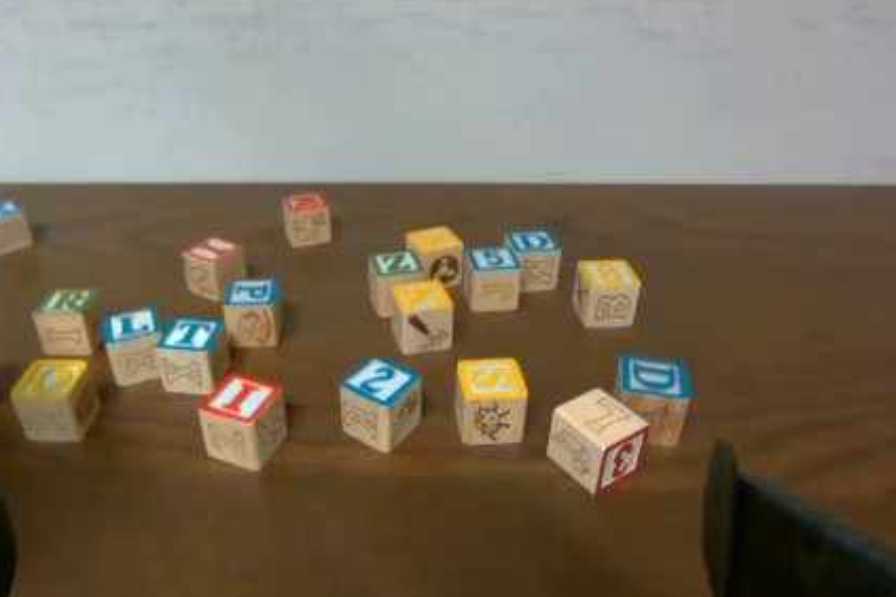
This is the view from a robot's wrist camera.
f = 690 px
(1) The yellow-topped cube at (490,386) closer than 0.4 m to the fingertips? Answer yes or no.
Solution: yes
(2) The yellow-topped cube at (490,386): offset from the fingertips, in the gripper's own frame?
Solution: 0.063 m to the right; 0.102 m down; 0.205 m forward
